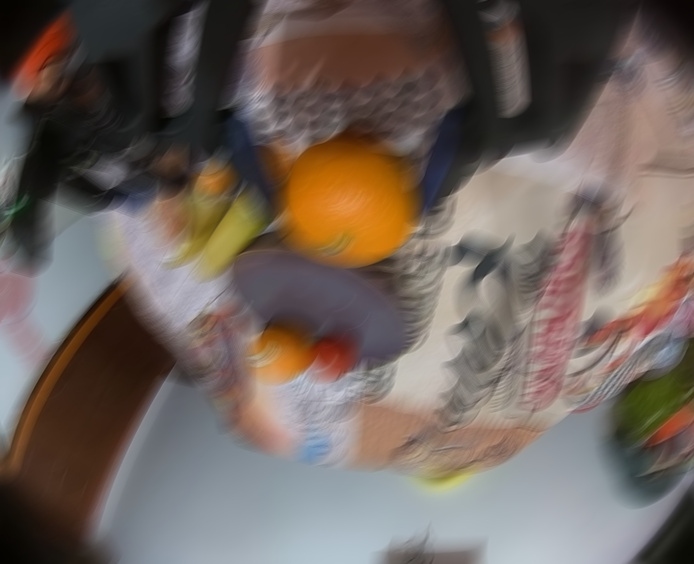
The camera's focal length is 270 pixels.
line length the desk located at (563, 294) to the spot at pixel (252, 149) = 25.8 cm
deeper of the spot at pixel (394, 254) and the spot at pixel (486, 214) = the spot at pixel (394, 254)
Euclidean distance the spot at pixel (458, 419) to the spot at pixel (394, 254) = 25.0 cm
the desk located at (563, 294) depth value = 18.3 cm
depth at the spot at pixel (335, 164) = 9.4 cm
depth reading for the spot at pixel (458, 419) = 30.2 cm
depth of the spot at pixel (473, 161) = 7.1 cm
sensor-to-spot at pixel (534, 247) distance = 16.7 cm
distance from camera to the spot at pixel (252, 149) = 7.5 cm
